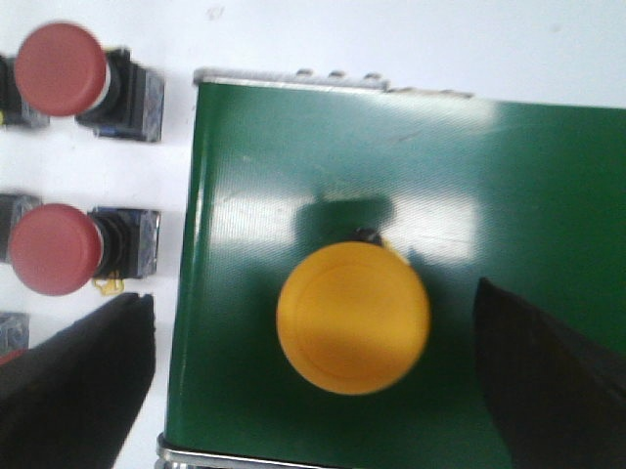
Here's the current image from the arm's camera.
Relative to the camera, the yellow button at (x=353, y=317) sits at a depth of 12.2 cm.
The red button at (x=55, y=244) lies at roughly 19.4 cm from the camera.
